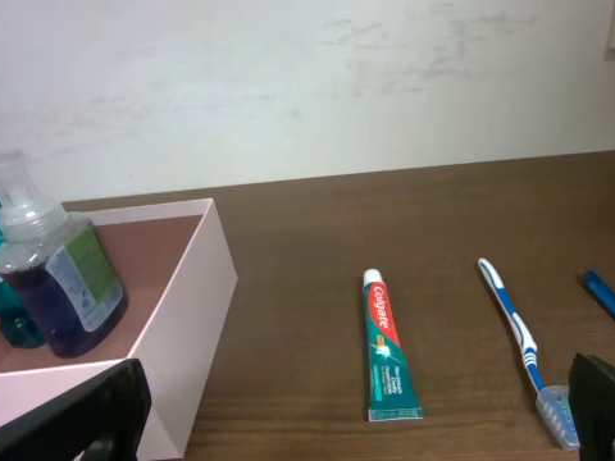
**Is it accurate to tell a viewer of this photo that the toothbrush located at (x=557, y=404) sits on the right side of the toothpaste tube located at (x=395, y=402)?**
yes

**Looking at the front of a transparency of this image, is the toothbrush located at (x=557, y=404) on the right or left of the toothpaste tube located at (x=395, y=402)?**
right

